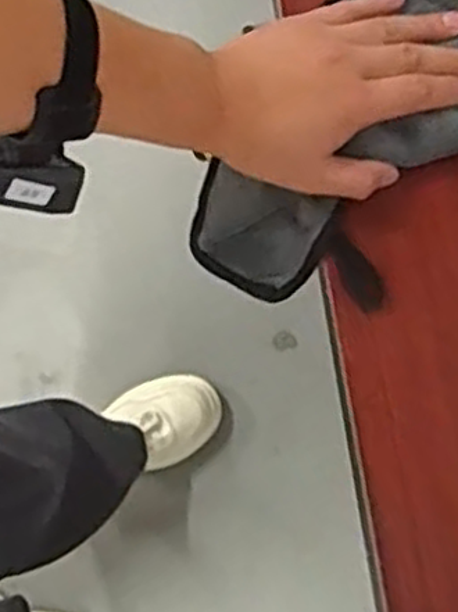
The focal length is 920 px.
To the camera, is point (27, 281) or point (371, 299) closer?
point (371, 299)

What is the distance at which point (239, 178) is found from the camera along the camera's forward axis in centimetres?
58.1

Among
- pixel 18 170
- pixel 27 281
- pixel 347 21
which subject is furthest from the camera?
pixel 27 281

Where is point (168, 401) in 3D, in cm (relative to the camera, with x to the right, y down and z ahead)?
(-8.9, 14.1, 143.1)

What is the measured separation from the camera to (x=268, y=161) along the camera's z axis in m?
0.54

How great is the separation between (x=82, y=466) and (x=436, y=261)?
827 millimetres

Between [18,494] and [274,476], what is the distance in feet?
1.67

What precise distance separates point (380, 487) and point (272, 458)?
0.91m

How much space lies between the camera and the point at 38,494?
3.598 feet

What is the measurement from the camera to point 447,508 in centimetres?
56.4

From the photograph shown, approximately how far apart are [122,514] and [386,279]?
1.00 m

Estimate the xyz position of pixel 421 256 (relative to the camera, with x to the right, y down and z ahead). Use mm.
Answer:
(122, -32, 576)

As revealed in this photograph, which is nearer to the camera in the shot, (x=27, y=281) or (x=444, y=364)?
(x=444, y=364)

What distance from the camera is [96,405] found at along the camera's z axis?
1513 millimetres

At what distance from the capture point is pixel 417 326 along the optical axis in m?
0.57

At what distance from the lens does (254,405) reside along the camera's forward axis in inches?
58.89

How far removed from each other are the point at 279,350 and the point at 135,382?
0.24m

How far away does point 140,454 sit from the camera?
1442mm

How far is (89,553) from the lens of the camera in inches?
58.36

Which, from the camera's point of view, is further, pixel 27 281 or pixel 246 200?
pixel 27 281

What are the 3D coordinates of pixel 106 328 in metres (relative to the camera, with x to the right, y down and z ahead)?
(-0.196, 0.032, 1.521)

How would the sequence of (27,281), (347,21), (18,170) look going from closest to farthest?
(18,170), (347,21), (27,281)

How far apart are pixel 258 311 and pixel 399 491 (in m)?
0.94
